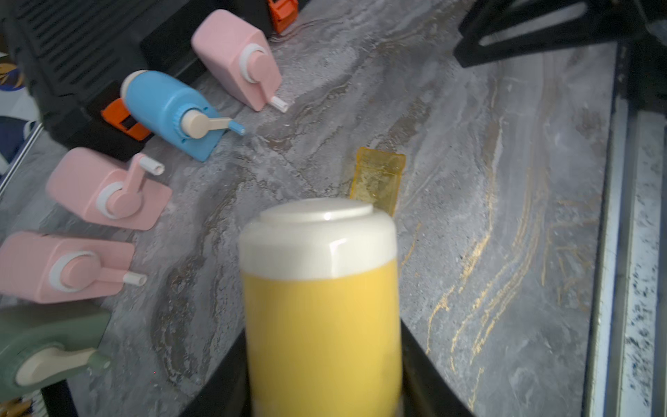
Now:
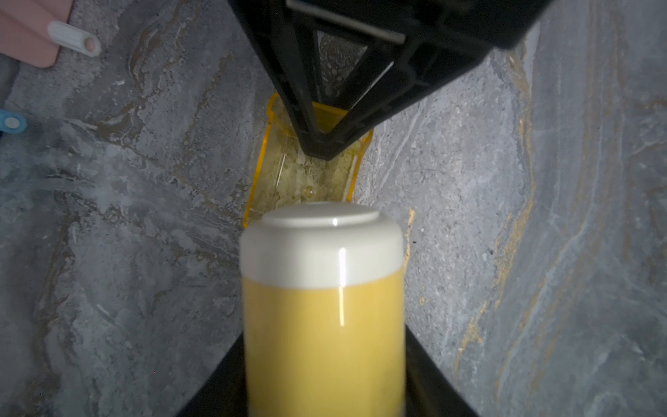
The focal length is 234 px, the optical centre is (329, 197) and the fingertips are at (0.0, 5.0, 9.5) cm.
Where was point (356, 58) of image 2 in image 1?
[404, 141]
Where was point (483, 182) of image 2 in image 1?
[461, 218]
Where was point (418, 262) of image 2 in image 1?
[417, 251]
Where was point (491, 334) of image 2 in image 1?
[454, 307]
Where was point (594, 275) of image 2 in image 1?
[522, 289]
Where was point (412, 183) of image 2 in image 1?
[422, 208]
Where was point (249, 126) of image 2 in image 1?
[344, 160]
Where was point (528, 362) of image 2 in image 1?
[476, 331]
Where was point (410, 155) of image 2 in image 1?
[424, 194]
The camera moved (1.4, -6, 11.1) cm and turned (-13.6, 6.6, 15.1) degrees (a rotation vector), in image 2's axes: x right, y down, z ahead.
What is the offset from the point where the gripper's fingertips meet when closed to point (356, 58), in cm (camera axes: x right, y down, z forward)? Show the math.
Match in image 1: (404, 141)
Lens distortion: small
Corrected for the turn = (404, 141) rotated by (13.6, -6.6, -15.1) degrees = (355, 64)
Parallax in y = 64 − 58 = 6 px, too small to triangulate
Depth by eye ≈ 12.6 cm
Right of the camera ≈ 1.5 cm
Down from the camera ≈ -7.0 cm
Offset = (right, down, depth) − fingertips = (1.5, -7.0, 12.6) − (0.0, 5.0, 9.5) = (1.5, -12.0, 3.1) cm
Between the fingers? no
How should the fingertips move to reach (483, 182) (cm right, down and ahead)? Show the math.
Match in image 1: (461, 218)
Lens distortion: small
Corrected for the turn = (461, 218) rotated by (13.6, -6.6, -15.1) degrees = (424, 132)
Parallax in x = 424 − 483 = -59 px
Pixels from centre = 424 − 329 = 95 px
Depth = (focal length × move right − pixels from centre × move ahead) / parallax = (234 × 1.4 − 95 × 11.1) / (-59) = (327.6 − 1054.5) / (-59) = -726.9 / (-59) = 12.3 cm
Right of the camera = (x − centre x) × depth / focal length = (483 − 329) × 12.3 / 234 = 8.1 cm
Down from the camera = (y − centre y) × depth / focal length = (182 − 197) × 12.3 / 234 = -0.8 cm
Offset = (right, down, depth) − fingertips = (8.1, -0.8, 12.3) − (0.0, 5.0, 9.5) = (8.1, -5.8, 2.8) cm
Between the fingers? no
